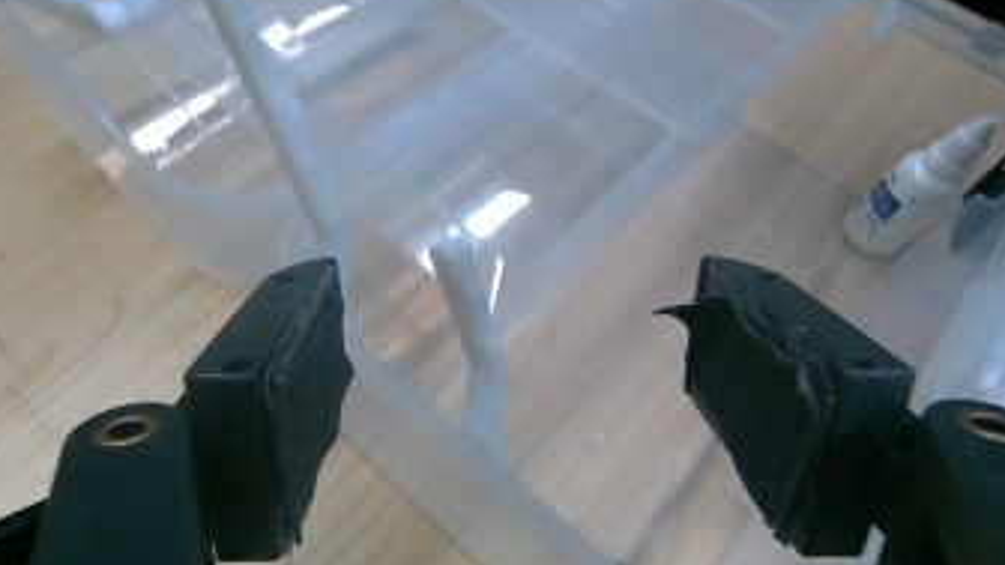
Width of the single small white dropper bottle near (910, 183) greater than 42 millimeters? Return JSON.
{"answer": false}
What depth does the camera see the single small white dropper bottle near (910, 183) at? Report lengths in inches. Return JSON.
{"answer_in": 12.4}
